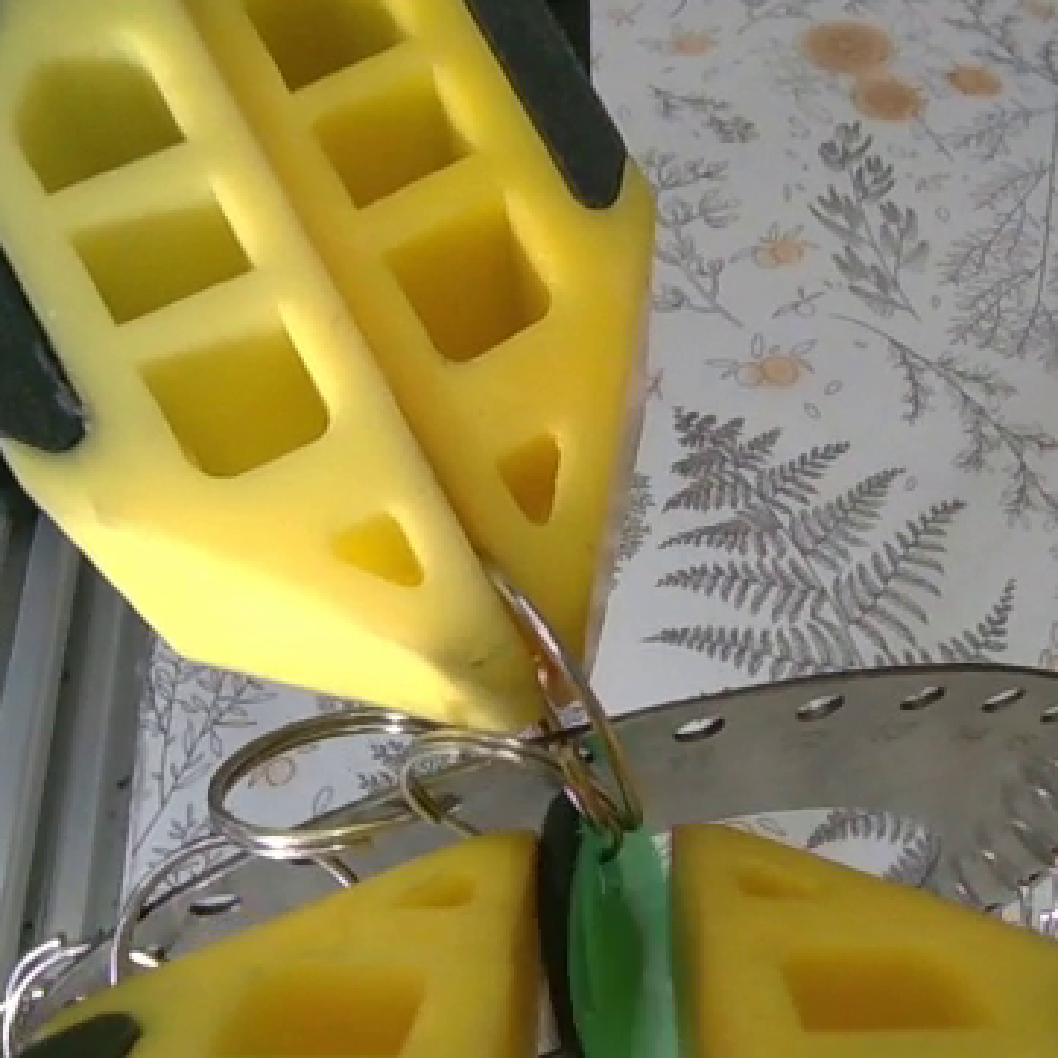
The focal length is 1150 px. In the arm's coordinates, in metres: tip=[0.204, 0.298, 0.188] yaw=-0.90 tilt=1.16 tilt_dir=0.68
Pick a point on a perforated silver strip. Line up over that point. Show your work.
Perforated silver strip: at (907, 758)
Where the gripper would land: (607, 884)
Offset right in the image ≈ 0.034 m
Offset up in the image ≈ 0.023 m
Image right, in the arm's axes = (cos(yaw), sin(yaw)) = (cos(-0.90), sin(-0.90)) = (0.622, -0.783)
Image up, in the arm's axes = (-sin(yaw), cos(yaw)) = (0.783, 0.622)
Move = offset right × image right + offset up × image up = 0.034 × (0.622, -0.783) + 0.023 × (0.783, 0.622) = (0.039, -0.012) m
New position = tip + move = (0.204, 0.298) + (0.039, -0.012) = (0.243, 0.286) m
Length of the move = √(0.039² + (-0.012)²) = 0.041 m
Lined up before the move (within 0.02 m)? 0.041 ≥ 0.02, so no
